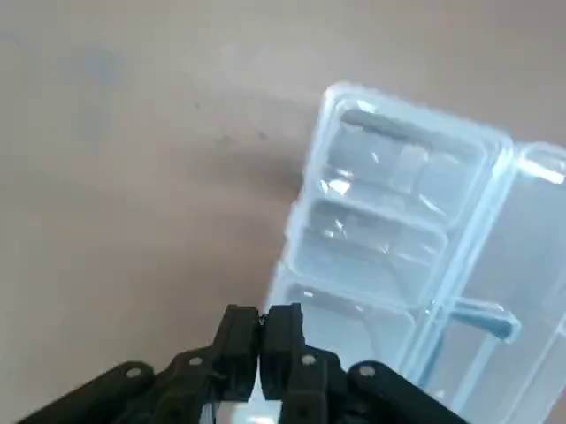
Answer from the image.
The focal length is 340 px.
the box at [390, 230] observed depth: 30.1 centimeters
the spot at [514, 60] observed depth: 26.3 centimeters
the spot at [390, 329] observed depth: 26.0 centimeters
